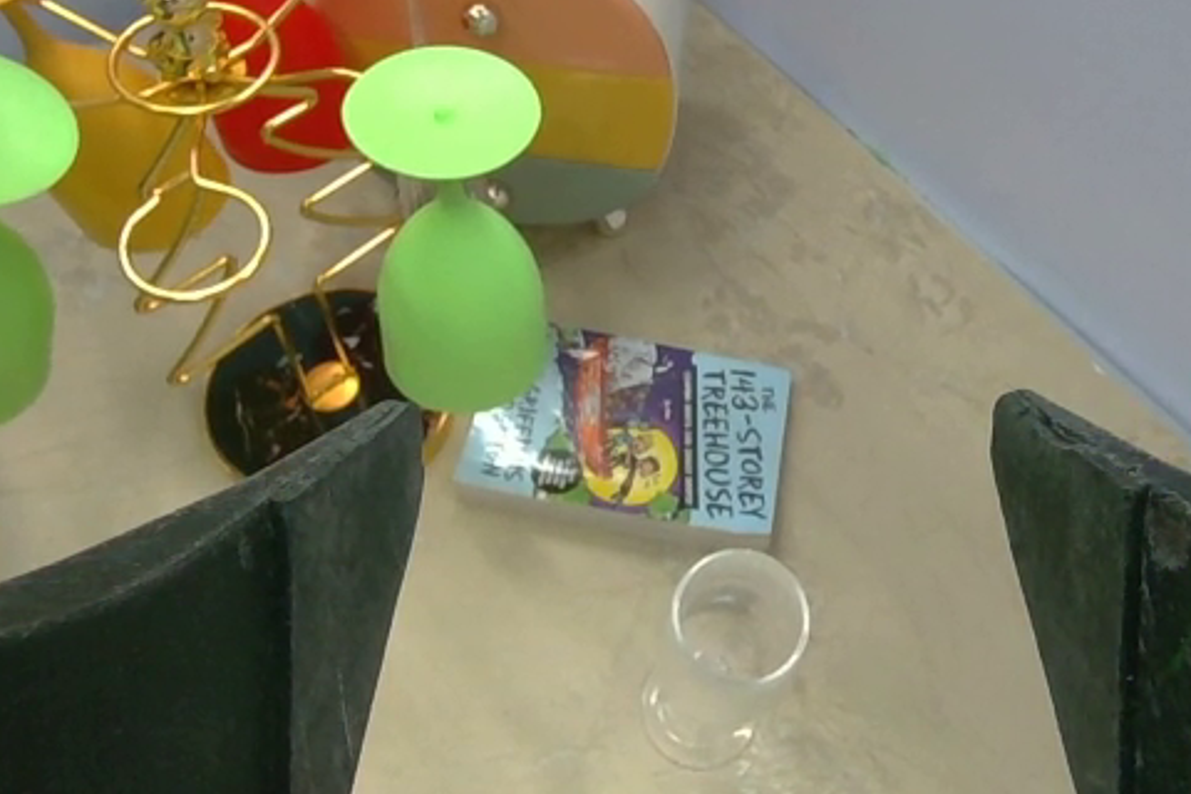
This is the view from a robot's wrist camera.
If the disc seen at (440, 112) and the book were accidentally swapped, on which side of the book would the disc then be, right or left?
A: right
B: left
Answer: A
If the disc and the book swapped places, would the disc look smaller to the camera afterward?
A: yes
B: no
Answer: A
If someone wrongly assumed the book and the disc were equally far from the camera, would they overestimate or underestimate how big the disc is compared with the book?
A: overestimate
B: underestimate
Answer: A
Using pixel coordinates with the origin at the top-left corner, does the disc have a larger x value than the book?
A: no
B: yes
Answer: A
